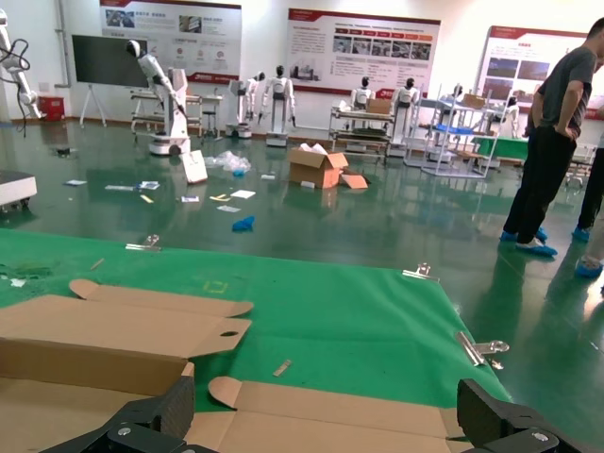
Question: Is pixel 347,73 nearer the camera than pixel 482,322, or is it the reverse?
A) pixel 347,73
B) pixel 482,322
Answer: B

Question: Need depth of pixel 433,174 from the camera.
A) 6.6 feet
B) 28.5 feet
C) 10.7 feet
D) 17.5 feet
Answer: D

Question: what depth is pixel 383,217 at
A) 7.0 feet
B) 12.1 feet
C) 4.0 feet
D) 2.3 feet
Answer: B

